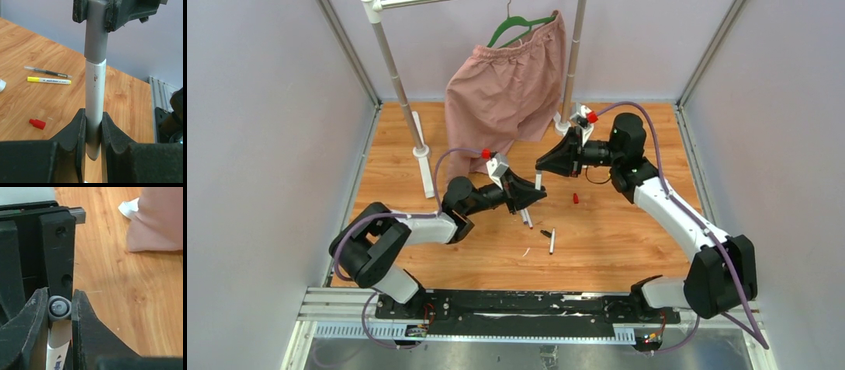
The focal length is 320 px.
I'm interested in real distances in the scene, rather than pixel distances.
How far from point (113, 215) is point (91, 215)?
Answer: around 0.041 m
Along the viewing direction, how far away is point (104, 216)?
Answer: around 0.576 m
Tell me the distance from the viewpoint to point (109, 311).
Answer: around 0.469 m
